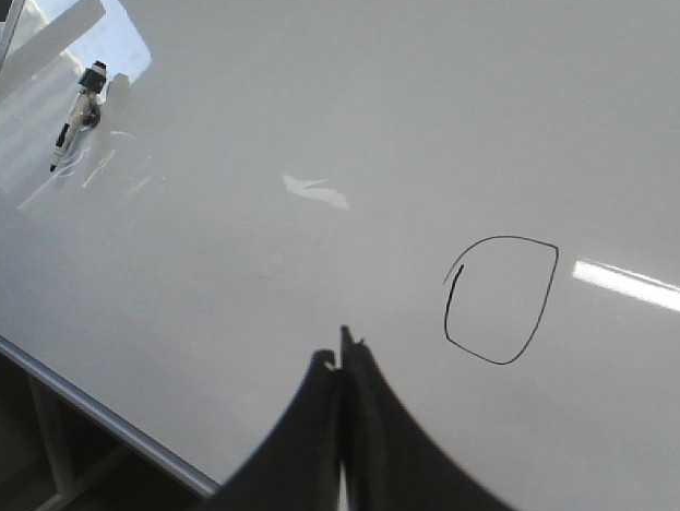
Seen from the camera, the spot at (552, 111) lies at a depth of 0.417 metres.
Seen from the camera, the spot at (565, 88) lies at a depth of 0.415 metres.
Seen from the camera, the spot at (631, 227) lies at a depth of 0.383 metres.
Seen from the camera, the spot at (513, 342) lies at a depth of 0.405 metres.
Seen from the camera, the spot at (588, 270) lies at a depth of 0.391 metres.
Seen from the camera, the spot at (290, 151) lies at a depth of 0.515 metres.
